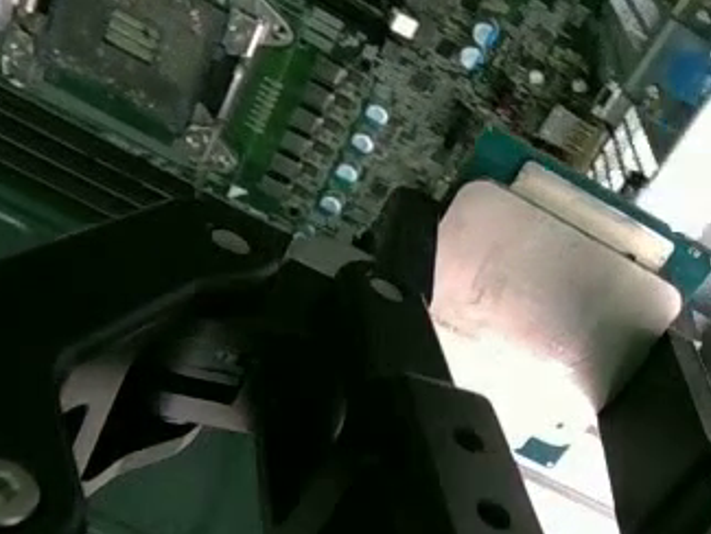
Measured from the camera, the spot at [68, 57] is 13.7 inches away.
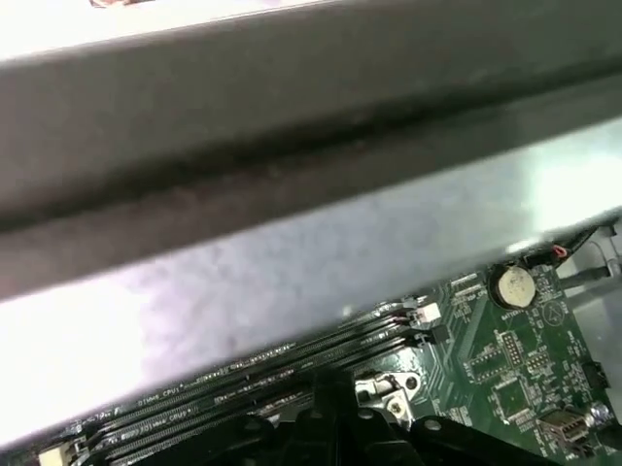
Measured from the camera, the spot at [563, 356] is 7.5 inches away.
